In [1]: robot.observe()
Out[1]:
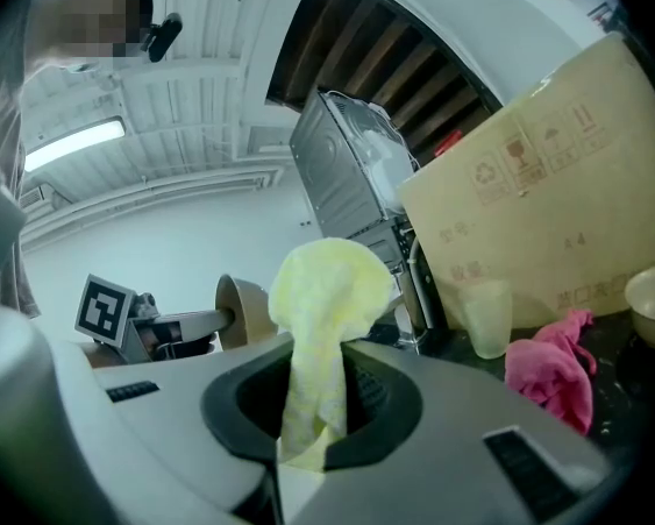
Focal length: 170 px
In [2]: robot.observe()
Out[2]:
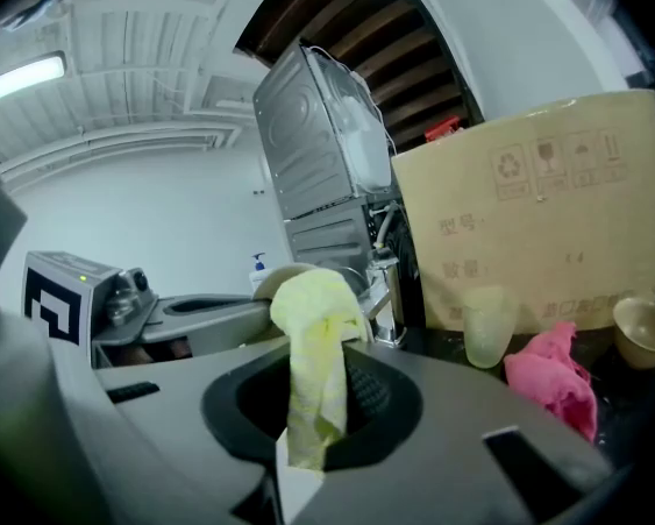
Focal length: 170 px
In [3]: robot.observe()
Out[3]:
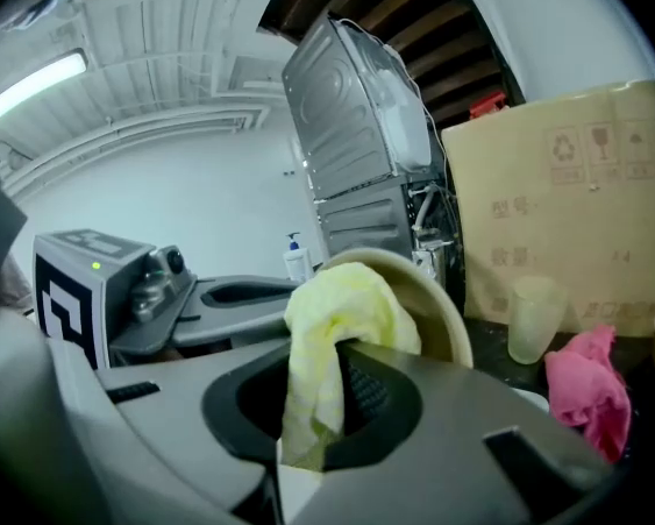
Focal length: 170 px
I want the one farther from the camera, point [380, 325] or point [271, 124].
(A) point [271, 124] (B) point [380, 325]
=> A
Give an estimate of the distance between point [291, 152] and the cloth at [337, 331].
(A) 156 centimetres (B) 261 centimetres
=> B
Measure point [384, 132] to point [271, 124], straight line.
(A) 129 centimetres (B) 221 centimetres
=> B
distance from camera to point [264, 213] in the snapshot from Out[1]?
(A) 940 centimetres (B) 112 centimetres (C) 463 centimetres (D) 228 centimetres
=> D
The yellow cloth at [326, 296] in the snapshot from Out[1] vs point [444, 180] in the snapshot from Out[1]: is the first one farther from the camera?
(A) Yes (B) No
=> B
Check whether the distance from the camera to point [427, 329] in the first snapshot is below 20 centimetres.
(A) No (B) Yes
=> A
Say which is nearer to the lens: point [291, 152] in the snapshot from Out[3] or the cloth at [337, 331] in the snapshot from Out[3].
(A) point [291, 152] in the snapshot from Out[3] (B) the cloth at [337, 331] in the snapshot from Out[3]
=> B
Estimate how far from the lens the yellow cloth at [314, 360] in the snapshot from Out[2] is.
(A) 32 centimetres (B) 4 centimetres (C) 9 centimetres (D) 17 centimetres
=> C
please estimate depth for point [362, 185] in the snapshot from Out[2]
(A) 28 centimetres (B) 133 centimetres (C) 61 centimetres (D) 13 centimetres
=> C
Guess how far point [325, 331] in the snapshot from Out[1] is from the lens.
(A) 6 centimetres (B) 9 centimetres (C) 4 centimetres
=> B
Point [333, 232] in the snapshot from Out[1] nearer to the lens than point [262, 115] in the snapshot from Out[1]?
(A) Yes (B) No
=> A
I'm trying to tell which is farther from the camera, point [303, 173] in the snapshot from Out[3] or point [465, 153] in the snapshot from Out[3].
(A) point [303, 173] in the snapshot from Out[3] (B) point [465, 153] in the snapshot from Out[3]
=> A
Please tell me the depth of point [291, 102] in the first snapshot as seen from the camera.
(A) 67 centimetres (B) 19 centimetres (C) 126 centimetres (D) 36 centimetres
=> C
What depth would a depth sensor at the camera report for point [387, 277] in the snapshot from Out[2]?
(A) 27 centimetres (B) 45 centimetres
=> A
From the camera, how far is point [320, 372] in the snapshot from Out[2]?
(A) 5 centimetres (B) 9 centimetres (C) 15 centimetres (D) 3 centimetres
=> B
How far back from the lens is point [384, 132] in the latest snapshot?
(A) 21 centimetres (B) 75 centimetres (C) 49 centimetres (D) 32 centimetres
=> C
